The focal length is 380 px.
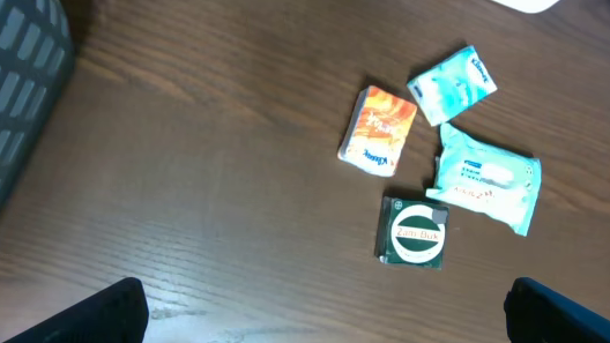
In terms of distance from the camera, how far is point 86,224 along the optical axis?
33.0 cm

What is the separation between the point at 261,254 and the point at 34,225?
0.629ft

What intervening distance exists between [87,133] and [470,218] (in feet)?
1.248

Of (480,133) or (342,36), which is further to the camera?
(480,133)

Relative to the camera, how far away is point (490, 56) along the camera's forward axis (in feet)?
1.314

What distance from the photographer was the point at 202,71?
0.348 meters

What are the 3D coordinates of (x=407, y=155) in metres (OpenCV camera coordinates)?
(0.106, -0.017, 0.382)

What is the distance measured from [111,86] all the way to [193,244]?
0.157 meters

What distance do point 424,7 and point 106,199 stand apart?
36.2 cm

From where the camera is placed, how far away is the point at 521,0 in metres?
0.389

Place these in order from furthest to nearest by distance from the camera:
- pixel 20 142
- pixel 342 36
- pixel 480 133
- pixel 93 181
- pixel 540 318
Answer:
1. pixel 480 133
2. pixel 342 36
3. pixel 93 181
4. pixel 20 142
5. pixel 540 318

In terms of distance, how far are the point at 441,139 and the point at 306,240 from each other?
0.563ft

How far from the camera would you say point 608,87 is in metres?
0.429

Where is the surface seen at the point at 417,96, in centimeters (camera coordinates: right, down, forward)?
(11.3, -7.6, 37.1)

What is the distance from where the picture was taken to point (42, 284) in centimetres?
32.3

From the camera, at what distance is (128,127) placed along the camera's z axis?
0.337 metres

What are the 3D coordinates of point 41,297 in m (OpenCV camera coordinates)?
(-0.220, 0.105, 0.323)

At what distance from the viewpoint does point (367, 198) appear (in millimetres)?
374

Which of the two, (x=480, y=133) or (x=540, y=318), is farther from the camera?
(x=480, y=133)

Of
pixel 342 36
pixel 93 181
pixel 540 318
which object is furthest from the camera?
pixel 342 36

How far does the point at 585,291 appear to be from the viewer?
16.48 inches

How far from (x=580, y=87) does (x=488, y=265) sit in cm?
23.9

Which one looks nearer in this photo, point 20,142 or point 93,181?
point 20,142
